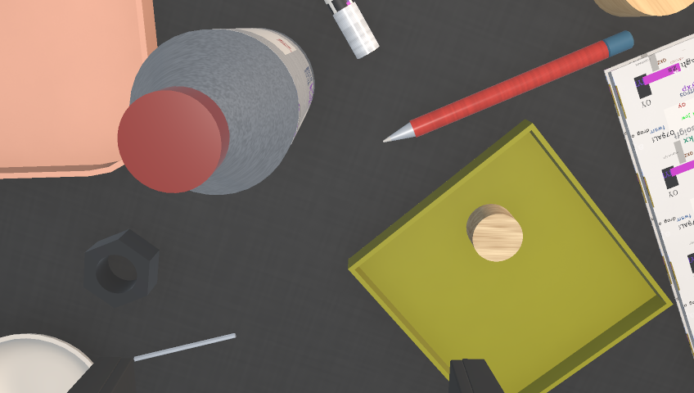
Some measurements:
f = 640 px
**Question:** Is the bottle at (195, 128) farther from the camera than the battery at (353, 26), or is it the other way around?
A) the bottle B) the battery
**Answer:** B

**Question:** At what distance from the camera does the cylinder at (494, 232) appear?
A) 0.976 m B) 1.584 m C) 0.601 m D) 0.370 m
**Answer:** D

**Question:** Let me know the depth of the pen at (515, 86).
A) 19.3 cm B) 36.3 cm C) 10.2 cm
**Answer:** B

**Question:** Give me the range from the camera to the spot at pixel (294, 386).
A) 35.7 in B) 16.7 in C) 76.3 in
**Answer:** B

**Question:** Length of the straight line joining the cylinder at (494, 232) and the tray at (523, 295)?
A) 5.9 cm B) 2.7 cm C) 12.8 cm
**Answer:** A

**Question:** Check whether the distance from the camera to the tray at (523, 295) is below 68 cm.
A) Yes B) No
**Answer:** A

